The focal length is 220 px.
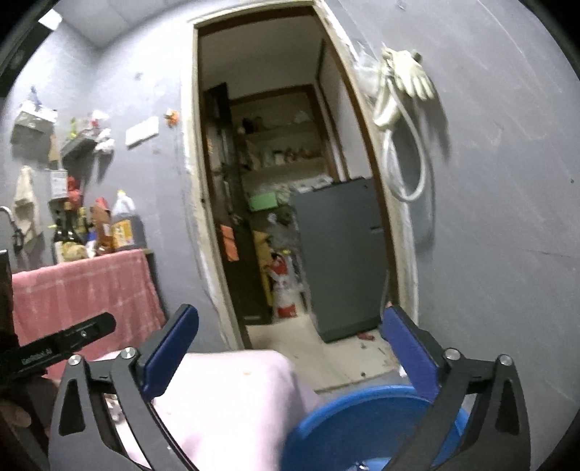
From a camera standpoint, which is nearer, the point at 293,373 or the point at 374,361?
the point at 293,373

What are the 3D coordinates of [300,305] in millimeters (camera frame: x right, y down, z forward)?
(98, 500, 1690)

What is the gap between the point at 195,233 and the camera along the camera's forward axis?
755 mm

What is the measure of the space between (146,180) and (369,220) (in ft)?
3.523

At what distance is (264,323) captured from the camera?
163.4 centimetres

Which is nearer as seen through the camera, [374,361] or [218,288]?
[218,288]

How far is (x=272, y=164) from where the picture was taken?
78.88 inches

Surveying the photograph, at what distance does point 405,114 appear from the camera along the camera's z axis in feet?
1.834

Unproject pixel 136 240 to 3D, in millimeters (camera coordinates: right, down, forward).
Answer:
(-565, -4, 694)

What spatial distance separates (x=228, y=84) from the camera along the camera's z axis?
65.99 inches

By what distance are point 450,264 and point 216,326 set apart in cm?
88.9

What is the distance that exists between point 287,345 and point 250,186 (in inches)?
55.26

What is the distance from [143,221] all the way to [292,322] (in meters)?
1.231

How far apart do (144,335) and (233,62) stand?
77.10 inches

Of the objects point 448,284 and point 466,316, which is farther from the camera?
point 448,284

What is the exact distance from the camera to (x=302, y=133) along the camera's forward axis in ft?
6.497

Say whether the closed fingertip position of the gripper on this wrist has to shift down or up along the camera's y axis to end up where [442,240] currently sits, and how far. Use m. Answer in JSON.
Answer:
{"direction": "up", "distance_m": 0.040}

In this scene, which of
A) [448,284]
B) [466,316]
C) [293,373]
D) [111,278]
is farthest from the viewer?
[448,284]

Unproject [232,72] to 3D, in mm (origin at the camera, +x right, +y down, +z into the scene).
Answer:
(-487, -1491, 1506)

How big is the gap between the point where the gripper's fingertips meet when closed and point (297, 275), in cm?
161.4

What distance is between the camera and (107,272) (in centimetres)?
47.9

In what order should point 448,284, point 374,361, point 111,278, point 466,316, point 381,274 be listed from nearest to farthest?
point 111,278, point 466,316, point 448,284, point 374,361, point 381,274

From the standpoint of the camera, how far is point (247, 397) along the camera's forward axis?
0.791 feet

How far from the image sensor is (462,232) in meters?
0.536

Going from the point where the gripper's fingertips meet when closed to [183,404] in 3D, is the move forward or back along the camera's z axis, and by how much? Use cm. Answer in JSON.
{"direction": "forward", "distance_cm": 9.6}

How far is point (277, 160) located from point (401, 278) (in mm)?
1608

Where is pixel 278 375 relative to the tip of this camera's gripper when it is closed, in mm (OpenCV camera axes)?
(-15, 172, 171)
